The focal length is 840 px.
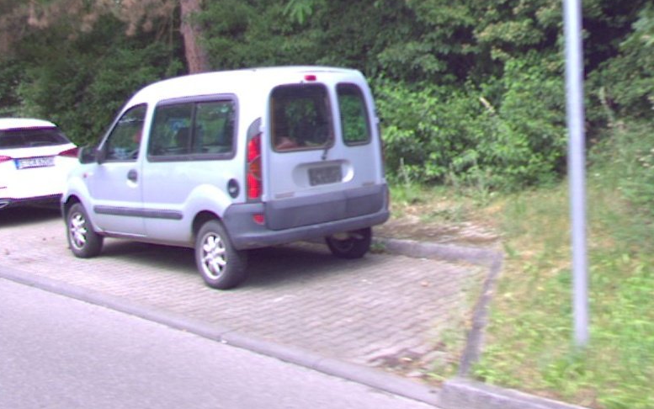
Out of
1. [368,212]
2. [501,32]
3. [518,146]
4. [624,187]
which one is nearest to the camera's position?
[368,212]

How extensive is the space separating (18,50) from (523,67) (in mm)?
13385

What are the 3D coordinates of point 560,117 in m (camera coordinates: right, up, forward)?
(2.72, 0.97, 9.47)

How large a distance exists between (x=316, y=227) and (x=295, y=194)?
0.34 m

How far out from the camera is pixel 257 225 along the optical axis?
269 inches

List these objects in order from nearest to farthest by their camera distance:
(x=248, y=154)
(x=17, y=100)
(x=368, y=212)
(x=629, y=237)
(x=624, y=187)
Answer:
(x=629, y=237)
(x=248, y=154)
(x=368, y=212)
(x=624, y=187)
(x=17, y=100)

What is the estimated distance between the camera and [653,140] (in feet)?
26.6

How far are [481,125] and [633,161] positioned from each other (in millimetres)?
2795

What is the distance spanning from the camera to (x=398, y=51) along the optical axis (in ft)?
36.9

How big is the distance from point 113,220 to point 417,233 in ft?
9.87

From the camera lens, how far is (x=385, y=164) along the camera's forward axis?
7.67 metres

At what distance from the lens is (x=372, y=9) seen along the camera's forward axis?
13283mm

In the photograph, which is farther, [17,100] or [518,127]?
[17,100]

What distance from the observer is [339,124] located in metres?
7.26

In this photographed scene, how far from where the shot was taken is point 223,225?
23.7 feet

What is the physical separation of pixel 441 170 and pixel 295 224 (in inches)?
162

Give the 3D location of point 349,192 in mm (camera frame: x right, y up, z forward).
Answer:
(214, 105, 7314)

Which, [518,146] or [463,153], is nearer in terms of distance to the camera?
[518,146]

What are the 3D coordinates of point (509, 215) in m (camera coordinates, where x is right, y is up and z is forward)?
(1.96, -0.12, 8.89)

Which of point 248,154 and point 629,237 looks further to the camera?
point 248,154

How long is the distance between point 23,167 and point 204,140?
5.58 m

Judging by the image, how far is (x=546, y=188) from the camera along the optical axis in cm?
932

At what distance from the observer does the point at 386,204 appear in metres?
7.71
